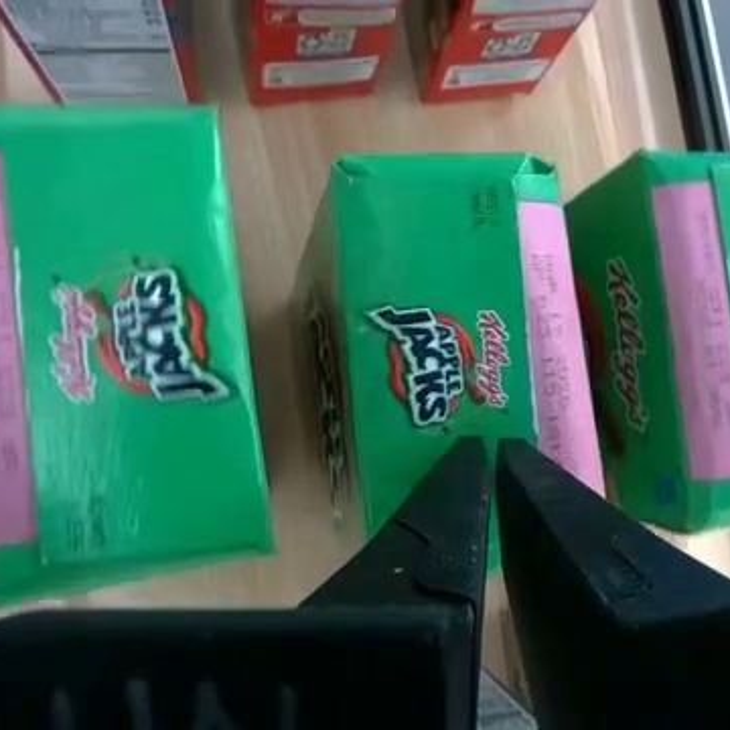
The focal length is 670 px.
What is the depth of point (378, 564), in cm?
6.6
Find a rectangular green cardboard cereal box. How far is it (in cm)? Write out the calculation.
Position in the image: (108, 493)
Opposite edges: (86, 110), (113, 580)
Size in the image = sqrt((113 - 86)**2 + (580 - 110)**2) = 471 px
Actual size ~ 6.9 cm
Depth = focal length * actual size / size in the image = 670 * 6.9 / 471 = 9.8 cm
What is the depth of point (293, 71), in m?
0.21
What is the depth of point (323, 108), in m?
0.23
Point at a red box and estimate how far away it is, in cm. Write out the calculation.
Position in the image: (319, 41)
Opposite edges: (248, 52), (388, 52)
Size in the image = 388 - 248 = 140 px
Actual size ~ 4.2 cm
Depth = focal length * actual size / size in the image = 670 * 4.2 / 140 = 20.1 cm
